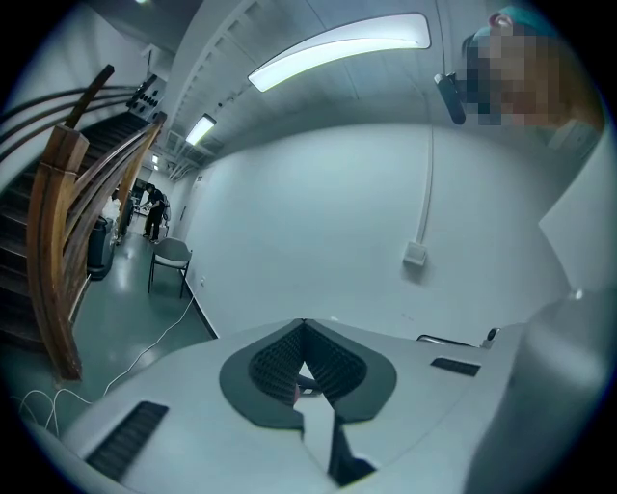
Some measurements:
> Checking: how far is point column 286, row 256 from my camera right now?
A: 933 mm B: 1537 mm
A
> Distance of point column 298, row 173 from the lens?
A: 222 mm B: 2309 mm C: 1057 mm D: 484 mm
C
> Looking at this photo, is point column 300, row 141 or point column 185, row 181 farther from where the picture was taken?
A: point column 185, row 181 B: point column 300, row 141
A
